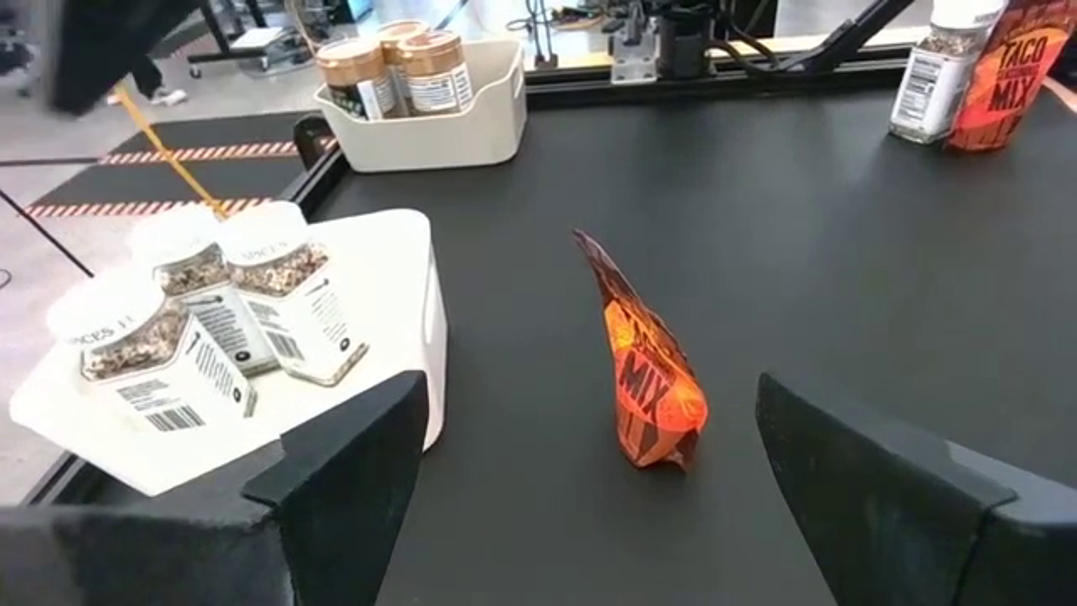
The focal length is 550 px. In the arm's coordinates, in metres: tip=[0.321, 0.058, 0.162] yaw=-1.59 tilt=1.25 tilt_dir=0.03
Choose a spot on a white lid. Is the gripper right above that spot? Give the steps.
White lid: pixel (110, 303)
Going straight down, the gripper lands: below the picture
Gap right in the picture ≈ -0.220 m
Gap up in the picture ≈ 0.124 m
Picture right, in the arm's axes = (cos(yaw), sin(yaw)) = (cos(-1.59), sin(-1.59)) = (-0.019, -1.000)
Picture up, in the arm's axes = (-sin(yaw), cos(yaw)) = (1.000, -0.019)
Move = gap right · picture right + gap up · picture up = -0.220 · (-0.019, -1.000) + 0.124 · (1.000, -0.019) = (0.128, 0.218) m
Target = tip + move = (0.321, 0.058) + (0.128, 0.218) = (0.449, 0.276) m
Length of the move = √(0.128² + 0.218²) = 0.253 m
Lined up (within 0.02 m)? 0.253 ≥ 0.02, so no
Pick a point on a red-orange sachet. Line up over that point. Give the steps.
Red-orange sachet: pixel (660, 394)
Going straight down, the gripper lands: below the picture
Gap right in the picture ≈ 0.029 m
Gap up in the picture ≈ 0.097 m
Picture right, in the arm's axes = (cos(yaw), sin(yaw)) = (cos(-1.59), sin(-1.59)) = (-0.019, -1.000)
Picture up, in the arm's axes = (-sin(yaw), cos(yaw)) = (1.000, -0.019)
Move = gap right · picture right + gap up · picture up = 0.029 · (-0.019, -1.000) + 0.097 · (1.000, -0.019) = (0.096, -0.031) m
Target = tip + move = (0.321, 0.058) + (0.096, -0.031) = (0.417, 0.027) m
Length of the move = √(0.096² + (-0.031)²) = 0.101 m
Lined up before moving (within 0.02 m)? 0.101 ≥ 0.02, so no
